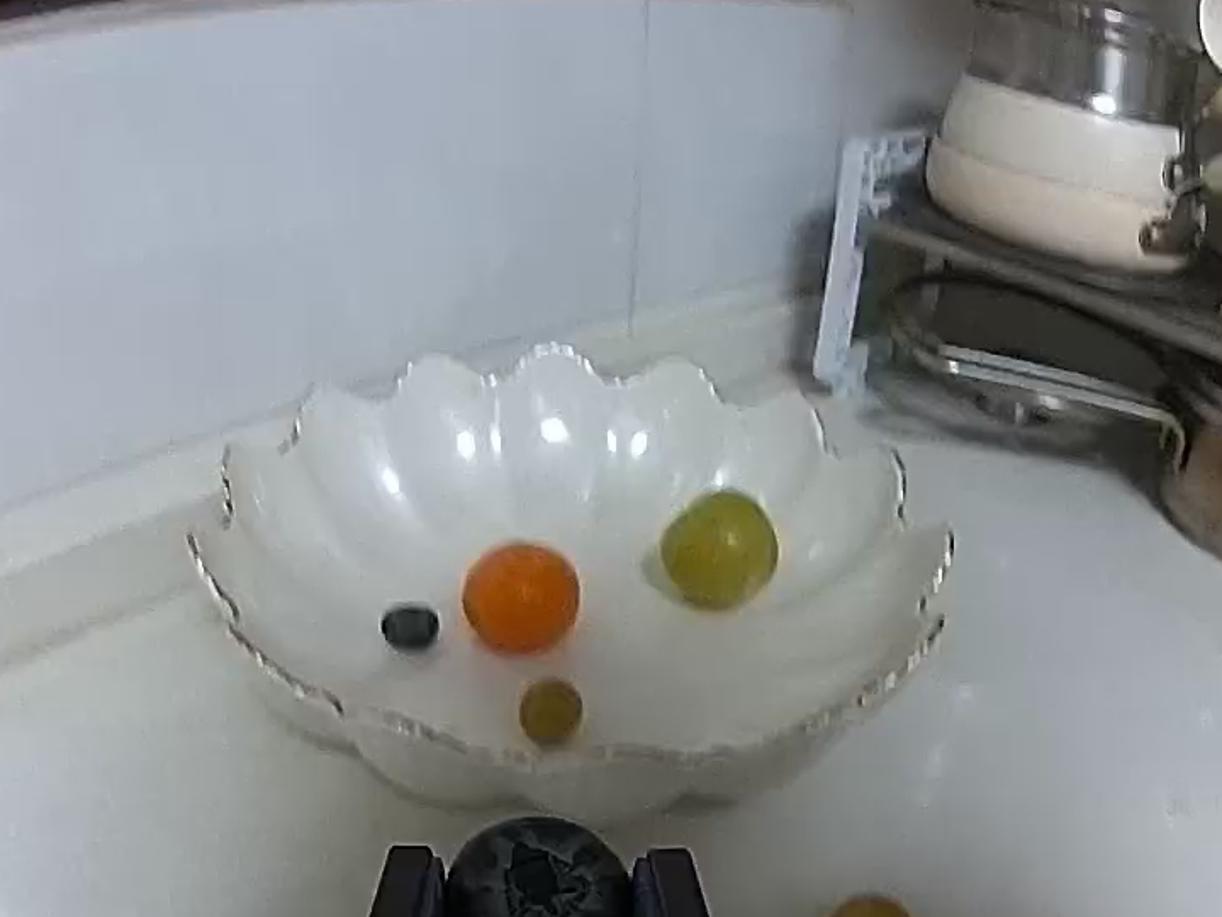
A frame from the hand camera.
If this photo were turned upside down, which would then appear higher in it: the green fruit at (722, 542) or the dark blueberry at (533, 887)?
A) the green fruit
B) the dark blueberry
B
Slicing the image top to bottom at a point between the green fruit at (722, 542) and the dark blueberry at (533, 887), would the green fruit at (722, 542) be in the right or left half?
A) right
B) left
A
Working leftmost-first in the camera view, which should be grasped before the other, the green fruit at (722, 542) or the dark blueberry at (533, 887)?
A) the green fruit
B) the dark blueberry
B
